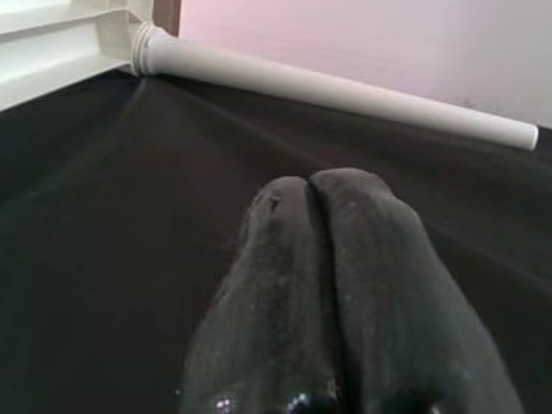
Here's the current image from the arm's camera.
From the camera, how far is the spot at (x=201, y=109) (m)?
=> around 0.524m
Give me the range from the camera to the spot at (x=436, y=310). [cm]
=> around 6.3cm
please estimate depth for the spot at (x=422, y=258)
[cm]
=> around 7.0cm
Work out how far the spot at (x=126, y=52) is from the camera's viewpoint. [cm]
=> around 58.2cm
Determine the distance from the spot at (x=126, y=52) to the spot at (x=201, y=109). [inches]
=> around 4.7in
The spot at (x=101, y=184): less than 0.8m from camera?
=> yep
